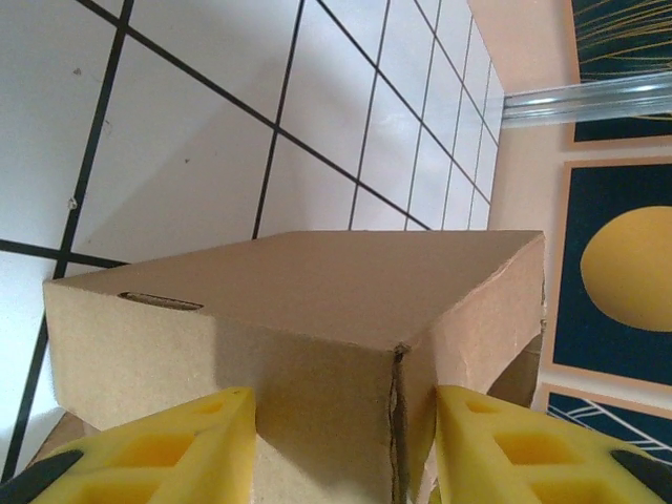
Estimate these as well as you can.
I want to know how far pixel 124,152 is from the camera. Looks like 181 mm.
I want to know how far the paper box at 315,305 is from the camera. Looks like 112 mm.
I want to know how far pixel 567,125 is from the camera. Looks like 670 mm.
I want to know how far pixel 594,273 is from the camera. Looks like 611 mm.
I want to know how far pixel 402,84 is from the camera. Looks like 390 mm.
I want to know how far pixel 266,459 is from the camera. Looks like 101 mm.
